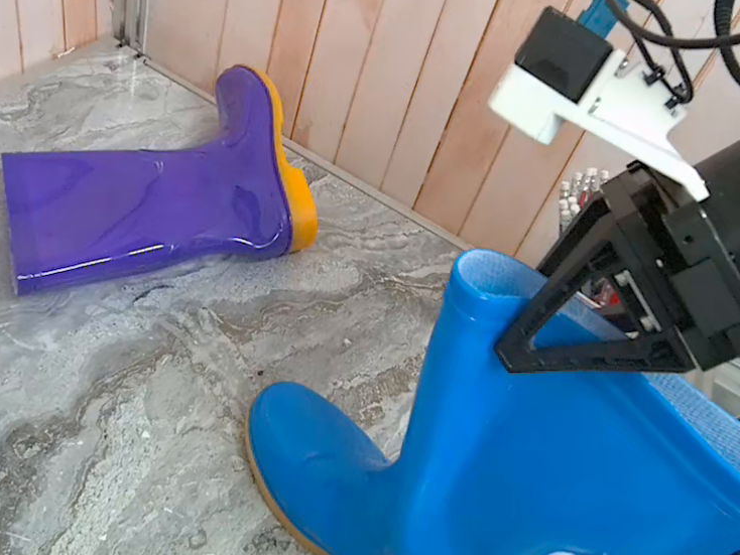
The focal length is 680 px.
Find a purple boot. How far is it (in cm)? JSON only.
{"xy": [114, 214], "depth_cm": 59.7}
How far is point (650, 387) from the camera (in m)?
0.29
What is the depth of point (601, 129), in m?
0.28
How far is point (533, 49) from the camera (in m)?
0.28
